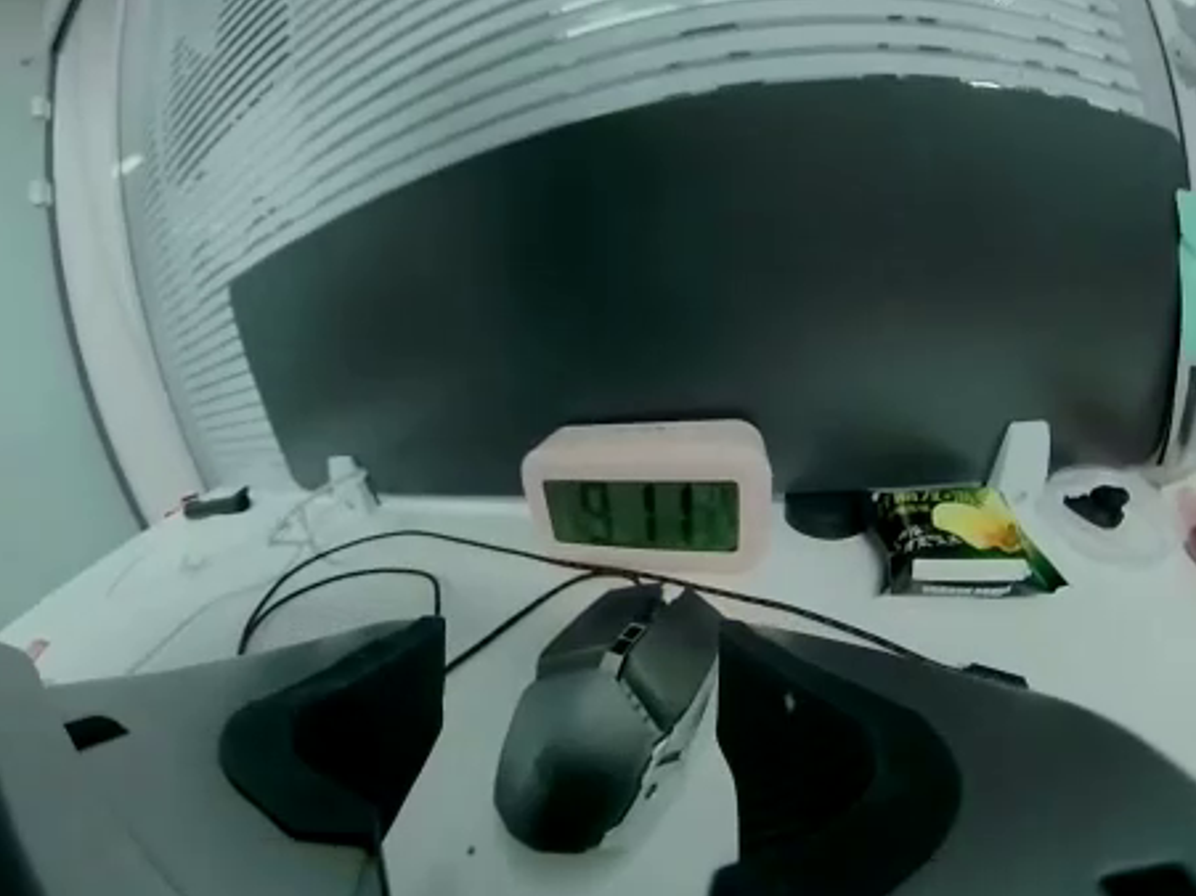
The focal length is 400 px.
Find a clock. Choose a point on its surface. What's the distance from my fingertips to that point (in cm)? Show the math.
Where the fingertips would meet: at (536, 618), depth ≈ 10.7 cm
Clock: at (664, 494), depth ≈ 20.2 cm
Ahead = object depth − fingertip depth = 20.2 − 10.7 = 9.5 cm
Right of the fingertips ≈ 6.0 cm
Down from the fingertips ≈ -2.0 cm
Total distance = √(ahead² + right² + down²) = √(9.5² + 6.0² + (-2.0)²) = 11.4 cm
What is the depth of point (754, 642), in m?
0.071
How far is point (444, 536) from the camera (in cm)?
29.6
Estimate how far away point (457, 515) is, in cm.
32.2
